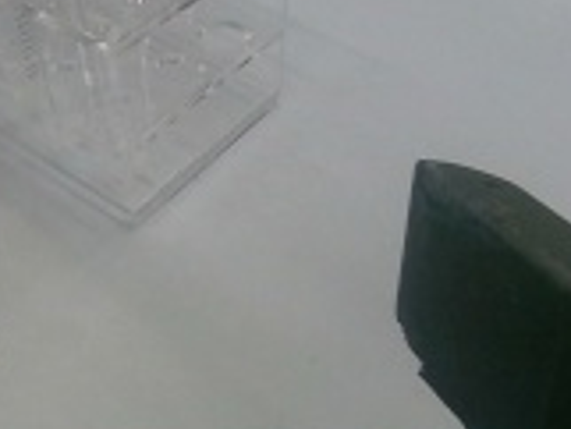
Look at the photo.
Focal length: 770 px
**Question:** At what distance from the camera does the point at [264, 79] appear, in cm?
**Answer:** The depth is 28.9 cm.

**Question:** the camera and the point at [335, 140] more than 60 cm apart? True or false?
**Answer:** False.

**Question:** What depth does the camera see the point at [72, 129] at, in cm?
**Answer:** It's roughly 24.7 cm from the lens.

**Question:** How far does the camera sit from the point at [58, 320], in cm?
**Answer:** Estimated at 22.0 cm.

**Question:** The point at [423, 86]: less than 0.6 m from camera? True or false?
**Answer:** True.

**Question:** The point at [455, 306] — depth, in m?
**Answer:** It's 0.096 m away.

